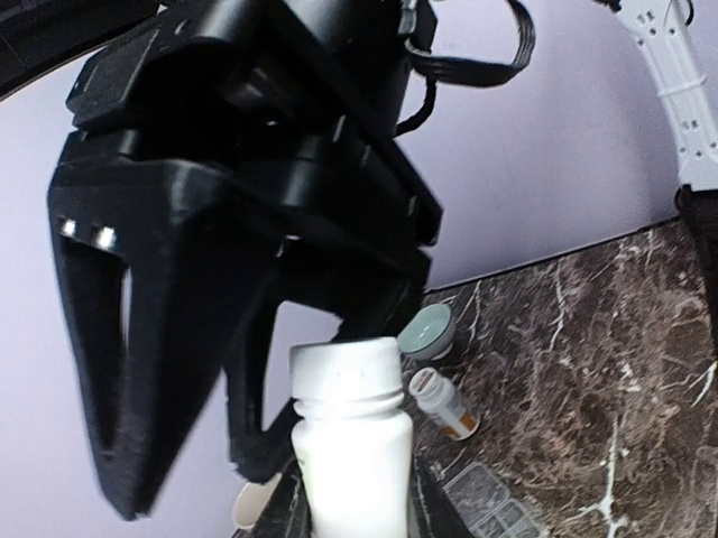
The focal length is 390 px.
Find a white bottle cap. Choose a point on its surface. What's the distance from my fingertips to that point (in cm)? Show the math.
Where the fingertips would meet: at (359, 473), depth ~ 9.2 cm
White bottle cap: at (350, 370), depth ~ 7.6 cm
Forward = object depth - fingertip depth = 7.6 - 9.2 = -1.6 cm
Right of the fingertips ~ -0.2 cm
Down from the fingertips ~ -3.4 cm
Straight-line distance = sqrt(forward**2 + right**2 + down**2) = sqrt((-1.6)**2 + (-0.2)**2 + (-3.4)**2) = 3.8 cm
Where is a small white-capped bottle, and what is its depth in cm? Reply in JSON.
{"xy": [352, 437], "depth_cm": 7.2}
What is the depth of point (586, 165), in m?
0.54
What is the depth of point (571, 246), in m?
0.65
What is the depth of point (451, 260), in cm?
83.7
